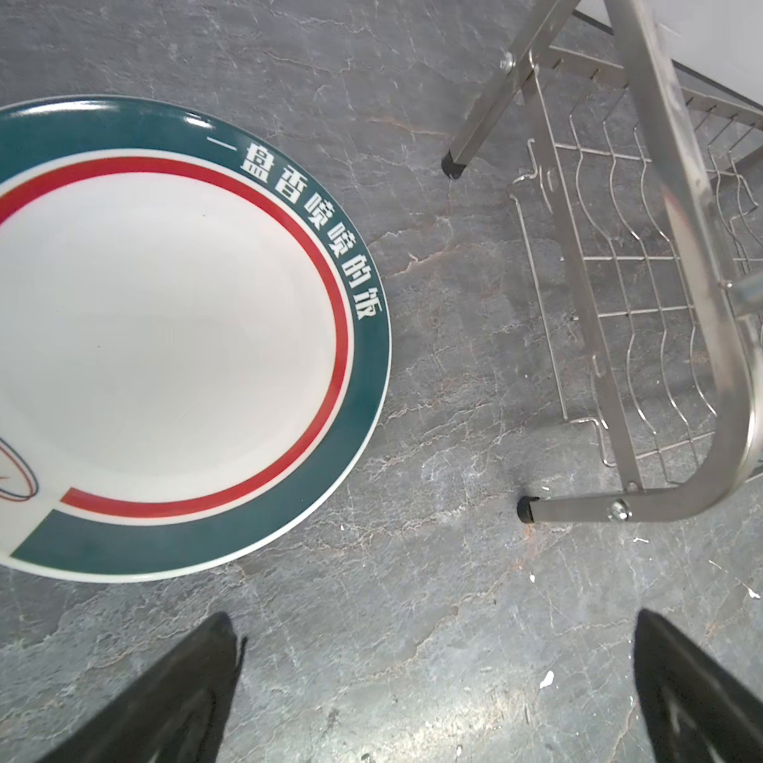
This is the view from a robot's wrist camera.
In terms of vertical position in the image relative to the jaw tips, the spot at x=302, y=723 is further down.
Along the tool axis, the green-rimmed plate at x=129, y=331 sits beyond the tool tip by 125 mm.
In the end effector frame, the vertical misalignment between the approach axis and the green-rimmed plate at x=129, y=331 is 22 mm up.
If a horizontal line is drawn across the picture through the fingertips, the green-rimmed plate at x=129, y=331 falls above it.
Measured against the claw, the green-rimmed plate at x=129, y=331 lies left.
